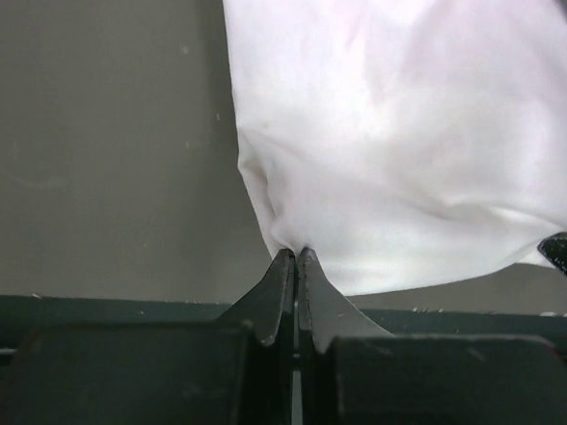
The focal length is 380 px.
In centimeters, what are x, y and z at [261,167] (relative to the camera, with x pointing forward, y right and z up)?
(18.2, -1.0, 2.2)

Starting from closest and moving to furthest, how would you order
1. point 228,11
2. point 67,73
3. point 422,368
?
point 422,368 < point 228,11 < point 67,73

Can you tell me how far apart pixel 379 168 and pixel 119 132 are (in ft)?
0.471

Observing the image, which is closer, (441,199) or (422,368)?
(422,368)

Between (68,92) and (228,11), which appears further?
(68,92)

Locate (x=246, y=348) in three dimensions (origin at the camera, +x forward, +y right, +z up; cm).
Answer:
(3.7, -0.4, -1.3)

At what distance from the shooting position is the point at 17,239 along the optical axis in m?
0.209

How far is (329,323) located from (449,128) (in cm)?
15.6

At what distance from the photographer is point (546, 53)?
0.645ft

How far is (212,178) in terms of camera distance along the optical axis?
22.1 centimetres

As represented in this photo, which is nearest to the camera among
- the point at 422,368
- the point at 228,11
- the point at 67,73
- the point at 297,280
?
the point at 422,368

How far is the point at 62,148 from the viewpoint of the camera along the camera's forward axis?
20.7cm

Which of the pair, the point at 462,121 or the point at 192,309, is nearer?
the point at 462,121

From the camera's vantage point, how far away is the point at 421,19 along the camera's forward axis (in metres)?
0.191

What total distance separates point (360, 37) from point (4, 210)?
210 millimetres

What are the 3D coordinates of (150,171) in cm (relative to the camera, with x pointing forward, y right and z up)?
(21.5, -7.5, 2.4)

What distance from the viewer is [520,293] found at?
0.866ft

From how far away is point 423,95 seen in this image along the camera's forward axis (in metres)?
0.194

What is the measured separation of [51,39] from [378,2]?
17.2 centimetres

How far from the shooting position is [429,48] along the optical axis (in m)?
0.193

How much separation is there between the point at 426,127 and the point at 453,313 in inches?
5.40

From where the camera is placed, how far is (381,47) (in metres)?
0.190

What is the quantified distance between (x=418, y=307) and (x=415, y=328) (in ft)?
0.047
